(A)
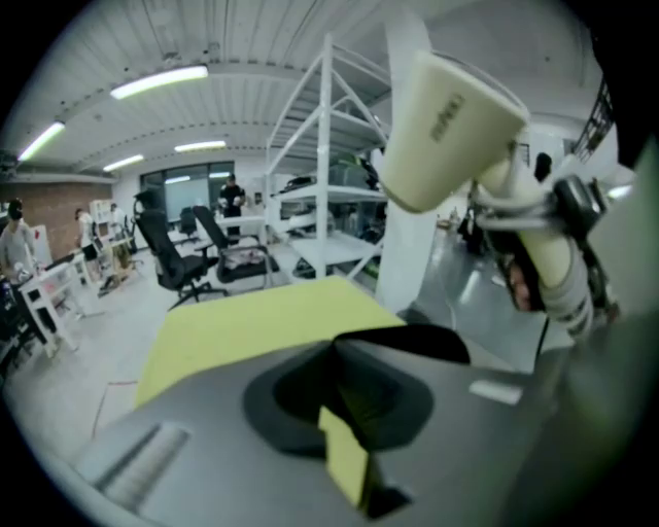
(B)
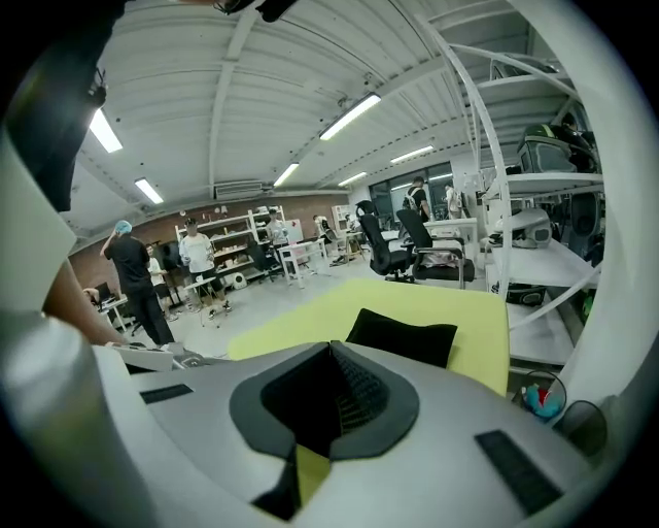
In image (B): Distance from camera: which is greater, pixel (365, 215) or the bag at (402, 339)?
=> pixel (365, 215)
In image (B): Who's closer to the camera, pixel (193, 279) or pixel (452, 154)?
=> pixel (193, 279)
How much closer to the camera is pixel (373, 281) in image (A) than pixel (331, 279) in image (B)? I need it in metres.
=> 1.541
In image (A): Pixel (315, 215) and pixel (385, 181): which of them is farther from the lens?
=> pixel (315, 215)
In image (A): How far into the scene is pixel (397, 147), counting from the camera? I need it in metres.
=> 0.088
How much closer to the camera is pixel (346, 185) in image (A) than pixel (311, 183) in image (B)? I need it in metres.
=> 4.302
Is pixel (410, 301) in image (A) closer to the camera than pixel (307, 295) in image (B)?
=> Yes.
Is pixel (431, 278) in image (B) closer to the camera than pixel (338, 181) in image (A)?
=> No.
